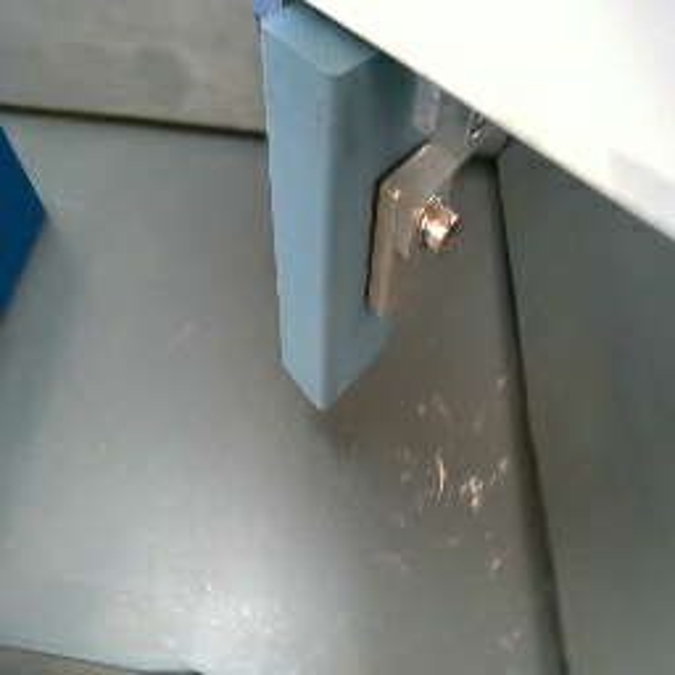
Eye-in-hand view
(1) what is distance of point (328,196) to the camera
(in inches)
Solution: In camera coordinates, point (328,196) has a depth of 4.3 in.
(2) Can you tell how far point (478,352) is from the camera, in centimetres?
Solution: From where the picture was taken, point (478,352) is about 21.7 cm away.
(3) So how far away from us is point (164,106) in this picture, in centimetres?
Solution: Point (164,106) lies at roughly 29.8 cm from the camera.
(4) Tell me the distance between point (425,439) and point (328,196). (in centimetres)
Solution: Straight-line distance, point (425,439) to point (328,196): 11.4 cm.
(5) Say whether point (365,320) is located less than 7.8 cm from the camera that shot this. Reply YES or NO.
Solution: NO
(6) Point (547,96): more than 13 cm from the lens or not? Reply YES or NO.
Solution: NO
